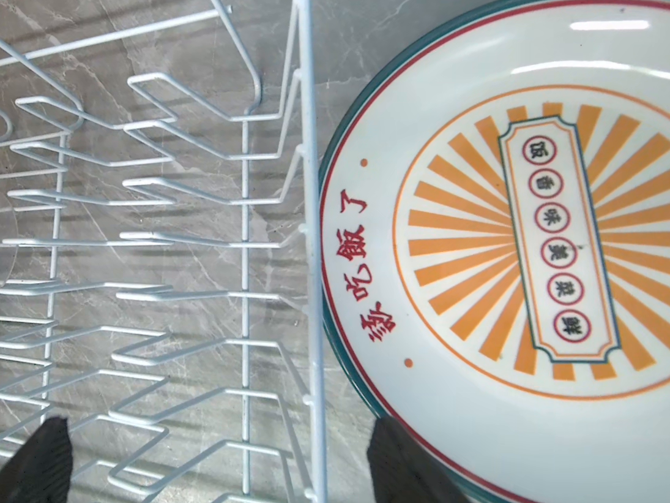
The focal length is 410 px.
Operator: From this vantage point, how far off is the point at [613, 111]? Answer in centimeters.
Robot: 20.7cm
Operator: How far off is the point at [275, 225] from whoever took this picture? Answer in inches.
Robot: 10.2in
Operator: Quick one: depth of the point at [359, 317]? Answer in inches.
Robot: 8.2in
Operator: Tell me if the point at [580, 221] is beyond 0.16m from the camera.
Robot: yes
